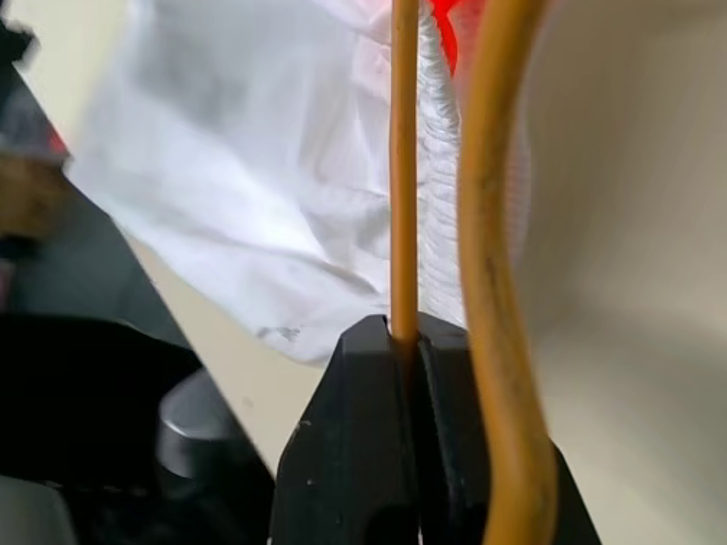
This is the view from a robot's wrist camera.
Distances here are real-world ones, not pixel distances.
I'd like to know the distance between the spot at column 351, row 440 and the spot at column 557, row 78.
Approximately 12.5 cm.
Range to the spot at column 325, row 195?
About 20.7 cm.
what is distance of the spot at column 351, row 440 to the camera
6.2 cm or so.
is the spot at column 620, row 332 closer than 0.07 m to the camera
nope
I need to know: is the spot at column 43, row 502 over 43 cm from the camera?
nope
